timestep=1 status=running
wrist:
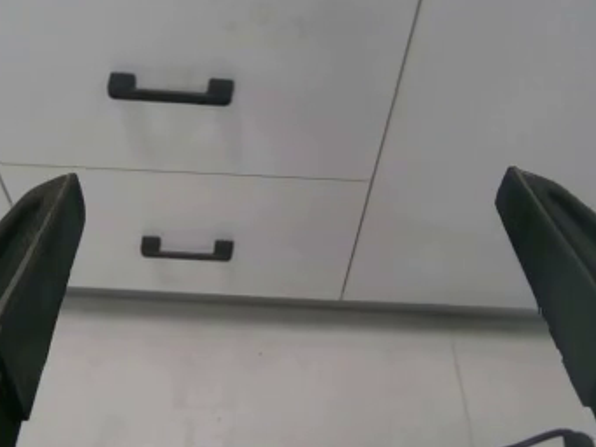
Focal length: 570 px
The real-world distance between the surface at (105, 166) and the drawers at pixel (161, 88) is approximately 11.3 cm.
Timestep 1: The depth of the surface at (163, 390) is 73.0 cm.
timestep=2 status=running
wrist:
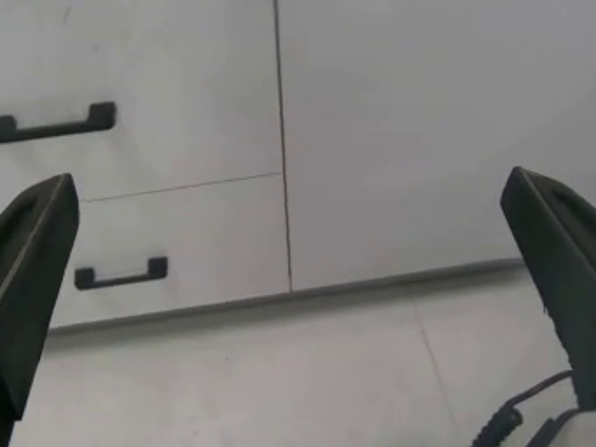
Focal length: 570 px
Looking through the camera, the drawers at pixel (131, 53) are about 41.1 cm away.
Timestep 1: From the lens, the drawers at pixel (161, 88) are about 46.5 cm away.
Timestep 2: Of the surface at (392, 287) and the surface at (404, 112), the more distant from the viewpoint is the surface at (392, 287).
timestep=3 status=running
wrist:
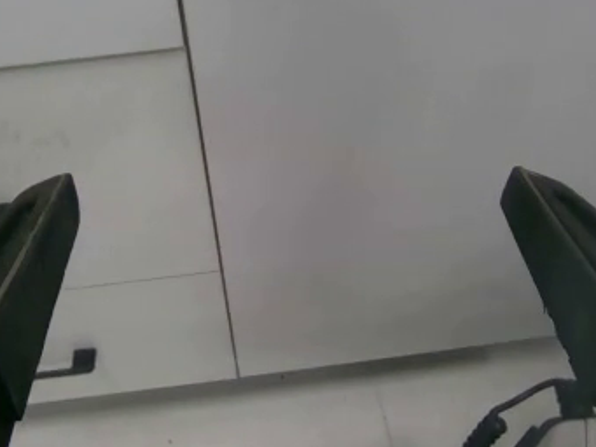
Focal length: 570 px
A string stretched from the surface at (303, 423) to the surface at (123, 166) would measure 46.7 cm.
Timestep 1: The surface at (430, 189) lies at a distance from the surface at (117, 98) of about 30.4 cm.
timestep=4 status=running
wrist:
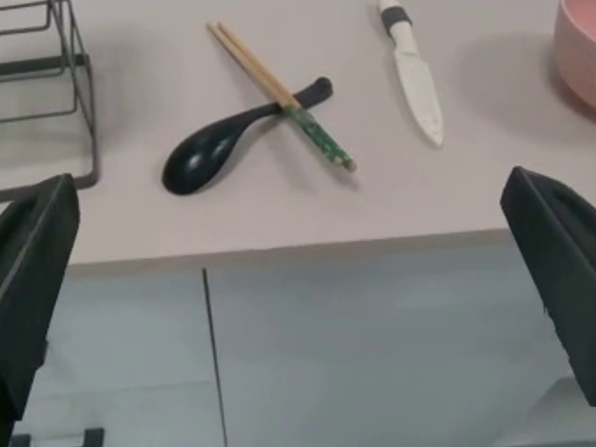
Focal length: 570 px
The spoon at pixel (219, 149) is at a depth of 38.1 cm.
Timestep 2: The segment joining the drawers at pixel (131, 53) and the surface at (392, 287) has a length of 53.5 cm.
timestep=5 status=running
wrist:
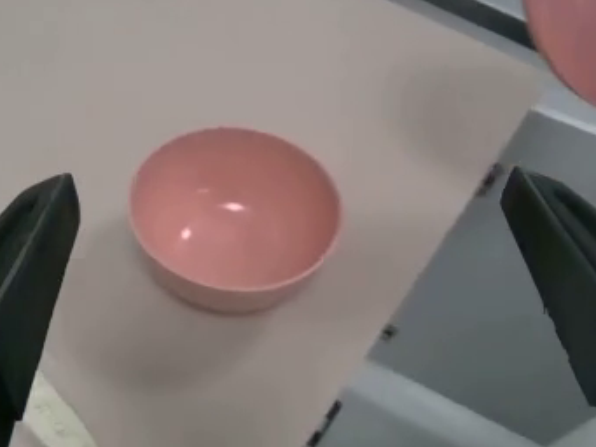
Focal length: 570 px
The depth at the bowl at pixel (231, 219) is 45.4 cm.
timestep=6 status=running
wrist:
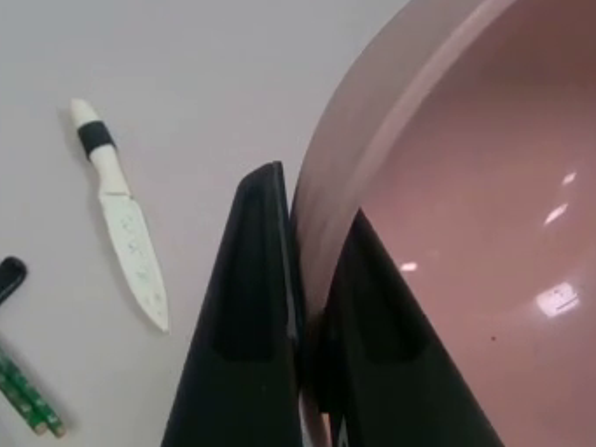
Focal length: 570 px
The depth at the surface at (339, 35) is 64.6 cm.
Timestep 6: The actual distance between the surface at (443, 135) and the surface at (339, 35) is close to 53.6 cm.
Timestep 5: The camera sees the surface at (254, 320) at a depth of 41.3 cm.
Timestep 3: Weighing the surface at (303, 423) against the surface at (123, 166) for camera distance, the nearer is the surface at (123, 166).
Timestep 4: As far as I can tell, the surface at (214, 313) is 44.2 cm from the camera.
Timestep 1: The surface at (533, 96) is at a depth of 48.1 cm.
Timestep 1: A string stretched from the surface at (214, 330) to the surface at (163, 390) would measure 10.5 cm.
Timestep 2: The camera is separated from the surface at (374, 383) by 74.8 cm.
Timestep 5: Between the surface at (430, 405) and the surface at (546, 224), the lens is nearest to the surface at (546, 224).
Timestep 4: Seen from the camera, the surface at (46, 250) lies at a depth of 10.6 cm.
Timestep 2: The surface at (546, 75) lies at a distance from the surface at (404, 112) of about 12.3 cm.
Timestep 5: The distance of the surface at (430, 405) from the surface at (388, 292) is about 82.9 cm.
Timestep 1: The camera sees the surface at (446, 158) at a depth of 53.3 cm.
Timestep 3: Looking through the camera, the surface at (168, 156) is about 35.9 cm away.
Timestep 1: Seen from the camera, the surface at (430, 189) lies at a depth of 56.6 cm.
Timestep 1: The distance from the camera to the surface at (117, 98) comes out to 45.2 cm.
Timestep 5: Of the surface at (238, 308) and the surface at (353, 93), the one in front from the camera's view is the surface at (238, 308).
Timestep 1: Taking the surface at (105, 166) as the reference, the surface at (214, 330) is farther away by 25.4 cm.
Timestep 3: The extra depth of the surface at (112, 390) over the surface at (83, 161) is 25.7 cm.
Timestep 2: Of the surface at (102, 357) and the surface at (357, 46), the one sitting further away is the surface at (102, 357).
